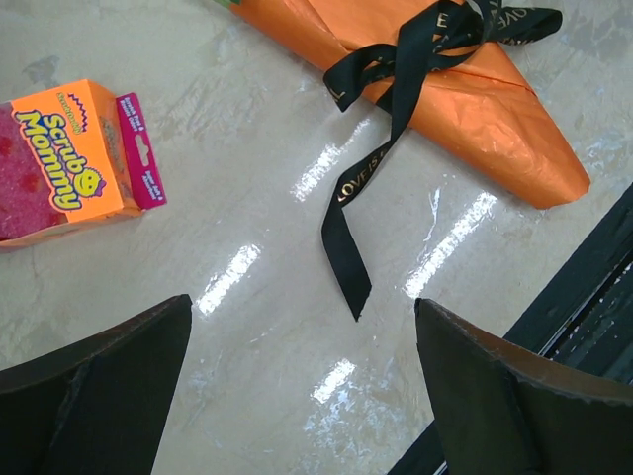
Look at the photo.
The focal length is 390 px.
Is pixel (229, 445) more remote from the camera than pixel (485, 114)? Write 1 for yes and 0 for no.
1
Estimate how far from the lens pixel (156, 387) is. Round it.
roughly 12 cm
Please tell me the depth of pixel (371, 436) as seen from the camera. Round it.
roughly 33 cm
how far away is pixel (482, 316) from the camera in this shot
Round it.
roughly 33 cm
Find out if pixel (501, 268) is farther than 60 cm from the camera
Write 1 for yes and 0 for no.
0
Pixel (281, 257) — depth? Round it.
roughly 33 cm
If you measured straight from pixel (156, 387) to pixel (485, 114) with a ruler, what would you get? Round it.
roughly 28 cm
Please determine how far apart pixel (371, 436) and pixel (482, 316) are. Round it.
roughly 14 cm
